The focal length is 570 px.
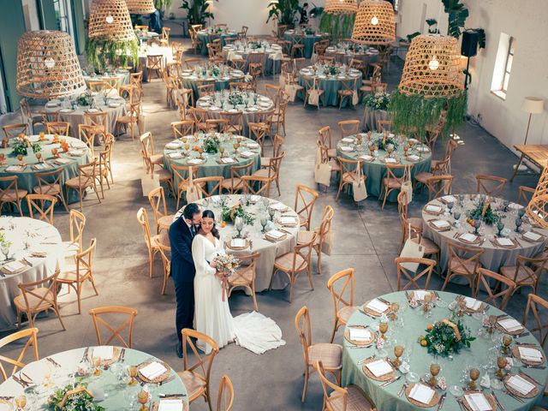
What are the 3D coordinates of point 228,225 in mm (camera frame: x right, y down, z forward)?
(-690, 303, 8516)

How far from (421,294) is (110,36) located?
6.46m

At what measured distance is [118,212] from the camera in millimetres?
10625

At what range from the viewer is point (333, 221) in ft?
34.5

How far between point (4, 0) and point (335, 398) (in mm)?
14085

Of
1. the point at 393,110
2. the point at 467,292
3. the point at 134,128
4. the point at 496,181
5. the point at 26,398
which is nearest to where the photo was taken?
the point at 26,398

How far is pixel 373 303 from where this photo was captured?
22.0 feet

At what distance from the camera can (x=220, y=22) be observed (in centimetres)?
2628

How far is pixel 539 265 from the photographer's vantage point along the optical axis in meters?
8.22

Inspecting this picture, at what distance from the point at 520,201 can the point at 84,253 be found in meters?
7.35

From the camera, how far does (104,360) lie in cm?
570

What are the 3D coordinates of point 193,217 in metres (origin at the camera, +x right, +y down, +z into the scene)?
(-0.94, 0.14, 6.54)

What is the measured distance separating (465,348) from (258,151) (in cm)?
636

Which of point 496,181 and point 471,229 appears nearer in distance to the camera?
point 471,229

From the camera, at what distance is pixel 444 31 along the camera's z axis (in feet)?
61.2

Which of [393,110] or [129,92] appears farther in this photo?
[129,92]

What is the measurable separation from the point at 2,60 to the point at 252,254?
11017 millimetres

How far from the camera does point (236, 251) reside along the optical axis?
7.88 metres

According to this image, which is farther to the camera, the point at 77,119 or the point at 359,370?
the point at 77,119

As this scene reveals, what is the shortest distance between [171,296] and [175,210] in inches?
111

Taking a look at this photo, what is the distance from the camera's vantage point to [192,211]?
21.4 ft

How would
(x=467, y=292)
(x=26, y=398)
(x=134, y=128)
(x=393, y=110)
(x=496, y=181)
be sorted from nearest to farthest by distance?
(x=26, y=398), (x=393, y=110), (x=467, y=292), (x=496, y=181), (x=134, y=128)

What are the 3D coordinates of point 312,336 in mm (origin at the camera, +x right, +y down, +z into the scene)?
(520, 1753, 7539)
